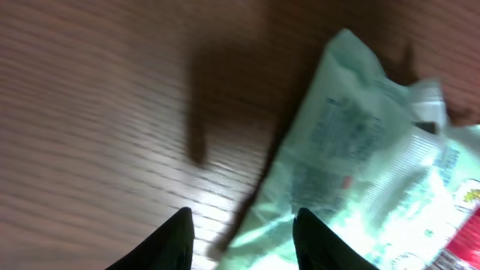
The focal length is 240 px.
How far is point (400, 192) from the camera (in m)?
0.093
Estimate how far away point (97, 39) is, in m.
0.098
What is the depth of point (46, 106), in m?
0.105
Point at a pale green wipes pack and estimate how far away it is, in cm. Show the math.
Position in the image: (362, 169)
Edge pixels: (280, 148), (453, 233)
Size in pixels = sqrt((453 - 280)^2 + (233 - 148)^2) = 193 px
Actual size ≈ 7.5 cm
Depth = focal length * actual size / size in pixels = 240 * 7.5 / 193 = 9.3 cm
